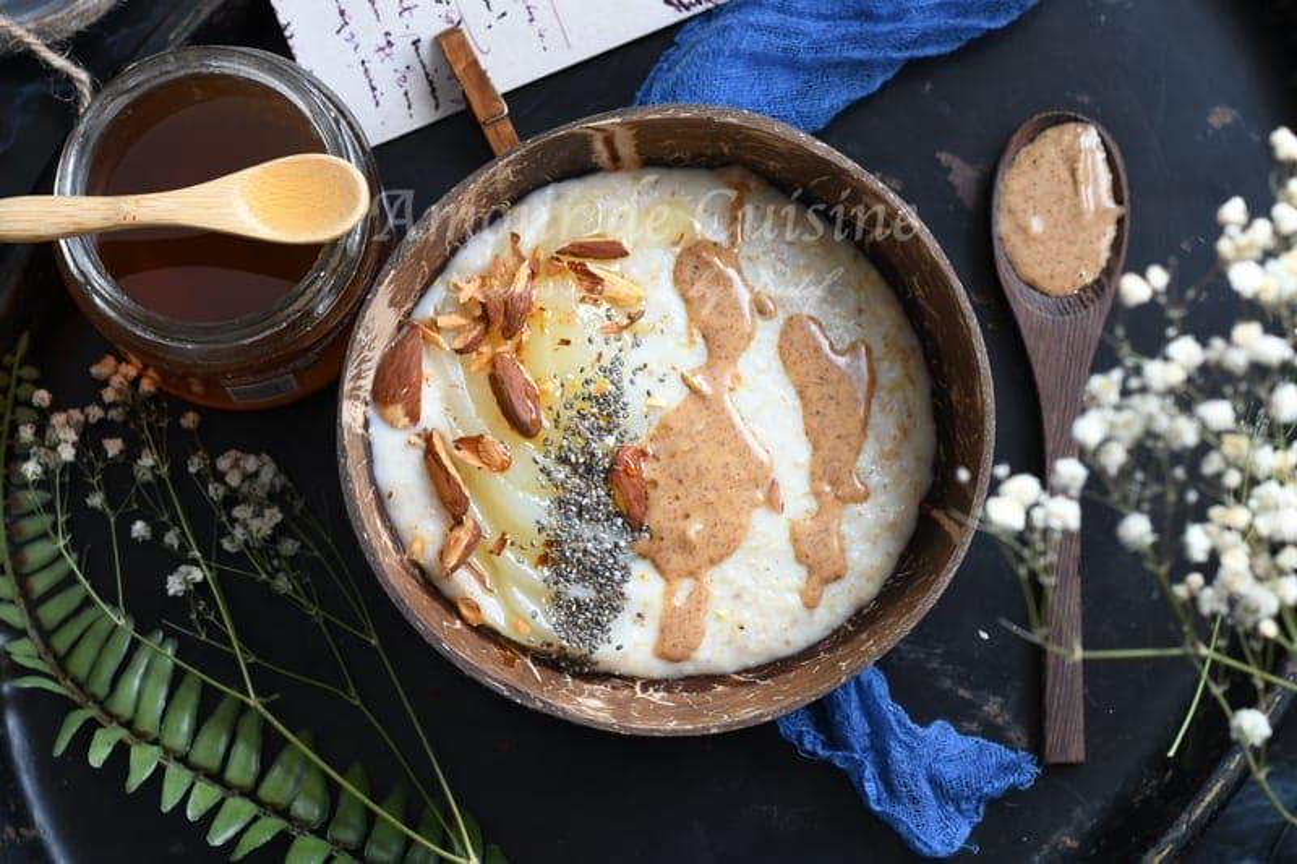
What is the longest measurement of the wooden spoon at (1059,404)?
[1] 5.9 inches [2] 12.8 inches

1

i wonder if the wooden bowl rim is wider than 7 inches
[1] No [2] Yes

1

Width of the chia seed pile please.

0.7 inches

Not the length, the width: how wide is the sliced almond at (401,381)?

0.4 inches

How much length does the chia seed pile have?
[1] 5.8 inches [2] 12.1 inches [3] 2.8 inches

3

Is the glass honey jar more than 1 inch wide, edge to edge?
[1] No [2] Yes

2

